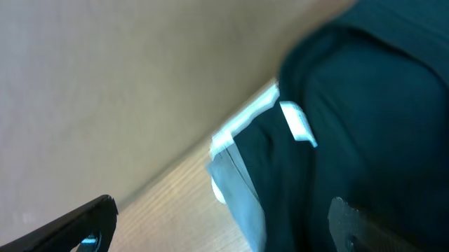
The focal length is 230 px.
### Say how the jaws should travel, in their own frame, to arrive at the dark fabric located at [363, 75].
right by 98 millimetres, up by 37 millimetres, forward by 87 millimetres

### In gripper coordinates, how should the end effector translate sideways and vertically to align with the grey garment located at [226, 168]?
right by 4 millimetres, down by 70 millimetres

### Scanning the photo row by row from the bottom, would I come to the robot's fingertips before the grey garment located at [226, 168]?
yes

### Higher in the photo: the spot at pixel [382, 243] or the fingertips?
the fingertips

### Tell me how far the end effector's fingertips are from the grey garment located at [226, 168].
146 millimetres

